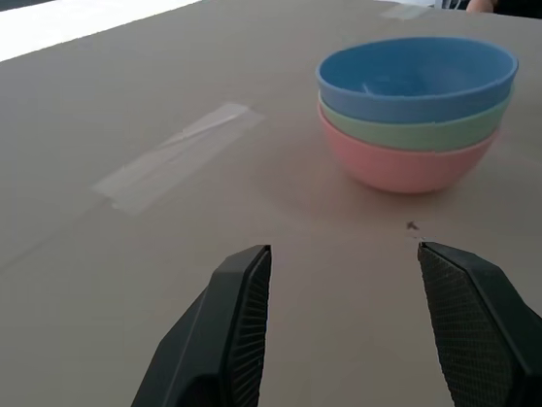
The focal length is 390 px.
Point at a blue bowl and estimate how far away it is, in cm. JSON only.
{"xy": [415, 80], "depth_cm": 31.9}
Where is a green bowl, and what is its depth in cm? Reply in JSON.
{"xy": [460, 133], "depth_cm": 23.9}
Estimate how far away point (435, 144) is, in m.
0.242
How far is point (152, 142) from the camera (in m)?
0.371
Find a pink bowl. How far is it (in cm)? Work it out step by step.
Position in the image: (391, 170)
Endpoints: (331, 147), (475, 165)
Apparent span = sqrt((475 - 331)^2 + (165 - 147)^2) = 145 px
Real span: about 10.2 cm
Distance = focal length * real span / apparent span = 390 * 10.2 / 145 = 27.4 cm
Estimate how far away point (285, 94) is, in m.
0.446
